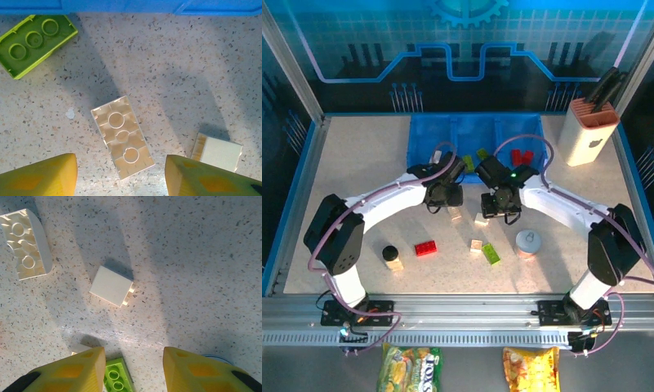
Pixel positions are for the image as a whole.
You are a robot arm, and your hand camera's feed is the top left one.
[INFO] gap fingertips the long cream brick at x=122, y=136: 6.0 cm
